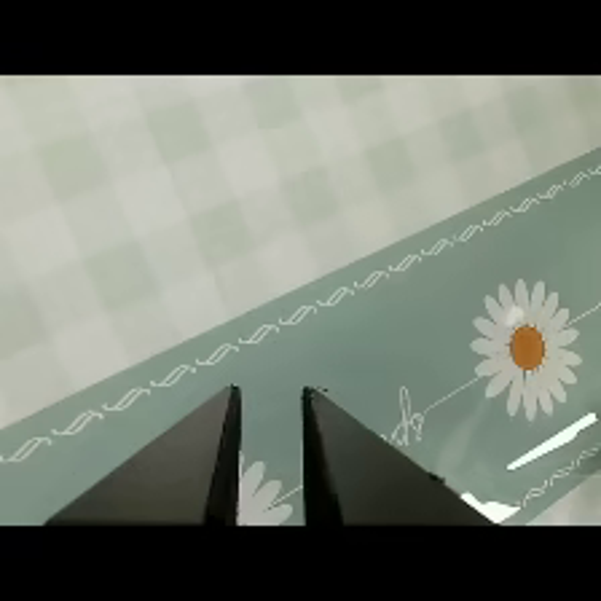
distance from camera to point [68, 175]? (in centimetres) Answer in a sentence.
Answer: The range from the camera to point [68, 175] is 42.6 centimetres.
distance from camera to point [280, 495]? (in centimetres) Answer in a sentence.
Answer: The range from the camera to point [280, 495] is 46.7 centimetres.
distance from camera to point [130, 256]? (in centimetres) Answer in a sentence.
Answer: The range from the camera to point [130, 256] is 43.9 centimetres.
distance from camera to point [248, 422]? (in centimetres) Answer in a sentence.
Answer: The range from the camera to point [248, 422] is 46.1 centimetres.
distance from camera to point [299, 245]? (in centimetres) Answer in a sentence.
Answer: The range from the camera to point [299, 245] is 48.8 centimetres.
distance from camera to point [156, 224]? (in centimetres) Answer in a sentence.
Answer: The range from the camera to point [156, 224] is 44.8 centimetres.
